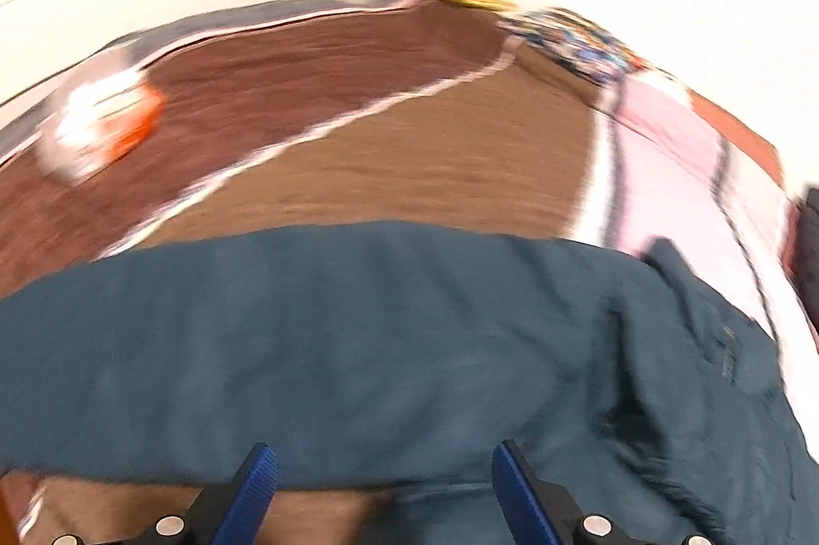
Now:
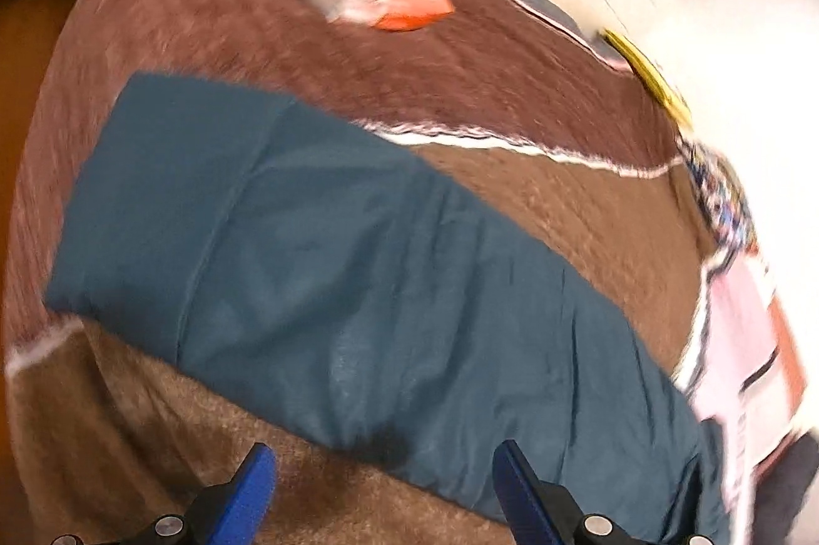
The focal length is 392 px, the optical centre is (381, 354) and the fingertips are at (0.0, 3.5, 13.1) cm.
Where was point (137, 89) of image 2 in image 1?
out of view
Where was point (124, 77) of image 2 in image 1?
out of view
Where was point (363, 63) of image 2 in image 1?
[102, 202]
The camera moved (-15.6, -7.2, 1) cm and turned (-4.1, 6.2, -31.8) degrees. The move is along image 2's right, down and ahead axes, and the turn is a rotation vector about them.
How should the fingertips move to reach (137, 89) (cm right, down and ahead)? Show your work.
Same point in image 1: out of view, so can't triangulate
Depth by eye ≈ 13.9 cm
Right of the camera ≈ -12.8 cm
Down from the camera ≈ -14.0 cm
Offset = (right, down, depth) − fingertips = (-12.8, -14.0, 13.9) − (0.0, 3.5, 13.1) = (-12.8, -17.5, 0.8) cm
Between the fingers? no
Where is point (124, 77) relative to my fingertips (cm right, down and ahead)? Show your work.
Same point in image 1: out of view, so can't triangulate
Depth by eye ≈ 14.4 cm
Right of the camera ≈ -14.8 cm
Down from the camera ≈ -15.9 cm
Offset = (right, down, depth) − fingertips = (-14.8, -15.9, 14.4) − (0.0, 3.5, 13.1) = (-14.8, -19.4, 1.3) cm
Between the fingers? no
